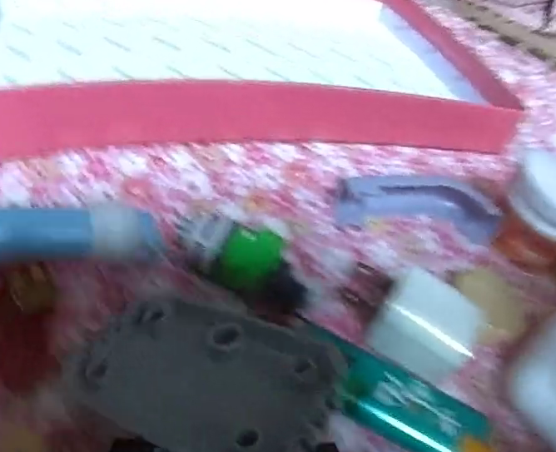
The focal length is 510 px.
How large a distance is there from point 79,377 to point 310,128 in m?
0.148

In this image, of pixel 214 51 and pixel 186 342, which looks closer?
pixel 186 342

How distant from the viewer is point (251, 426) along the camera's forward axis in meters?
0.105

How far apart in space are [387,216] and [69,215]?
4.94 inches

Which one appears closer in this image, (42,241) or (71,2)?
(42,241)

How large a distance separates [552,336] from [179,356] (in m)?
0.135

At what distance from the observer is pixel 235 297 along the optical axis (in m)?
0.157

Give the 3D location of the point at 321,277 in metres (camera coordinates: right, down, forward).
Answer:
(0.015, 0.018, 0.176)

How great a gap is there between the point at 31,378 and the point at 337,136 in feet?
0.541

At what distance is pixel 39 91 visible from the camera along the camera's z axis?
16.5cm

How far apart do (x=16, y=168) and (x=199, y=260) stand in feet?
0.284

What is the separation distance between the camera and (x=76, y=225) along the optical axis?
139 millimetres

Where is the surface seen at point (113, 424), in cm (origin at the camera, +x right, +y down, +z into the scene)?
(-4.3, 5.1, 12.1)

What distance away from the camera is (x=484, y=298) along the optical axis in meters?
0.176

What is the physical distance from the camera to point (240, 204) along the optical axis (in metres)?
0.191

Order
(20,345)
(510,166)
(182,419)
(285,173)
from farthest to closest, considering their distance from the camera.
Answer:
1. (510,166)
2. (285,173)
3. (20,345)
4. (182,419)

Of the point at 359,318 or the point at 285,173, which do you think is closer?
the point at 359,318

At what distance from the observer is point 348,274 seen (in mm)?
180

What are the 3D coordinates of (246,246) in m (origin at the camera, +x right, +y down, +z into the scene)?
(-0.009, 0.006, 0.154)

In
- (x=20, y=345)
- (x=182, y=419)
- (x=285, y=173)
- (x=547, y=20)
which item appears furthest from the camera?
(x=547, y=20)

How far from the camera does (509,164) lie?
274 mm

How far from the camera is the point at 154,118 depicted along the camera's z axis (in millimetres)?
192

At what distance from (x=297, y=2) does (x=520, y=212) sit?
0.226 meters
